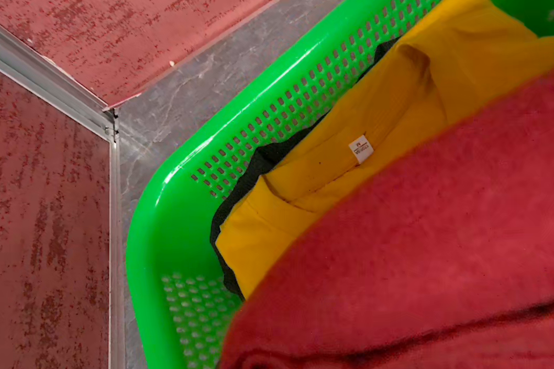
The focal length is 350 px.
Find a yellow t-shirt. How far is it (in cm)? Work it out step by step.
Position in the image: (471, 53)
Opposite edges: (216, 242), (518, 21)
Size in pixels = √((518 - 216)² + (242 - 21)²) = 374 px
Real size ≈ 26.7 cm
Depth = focal length × real size / size in pixels = 350 × 26.7 / 374 = 25.0 cm
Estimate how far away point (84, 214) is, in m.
0.469
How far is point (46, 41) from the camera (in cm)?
46.3
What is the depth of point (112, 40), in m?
0.481
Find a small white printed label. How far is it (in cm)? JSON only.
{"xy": [362, 149], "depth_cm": 27.7}
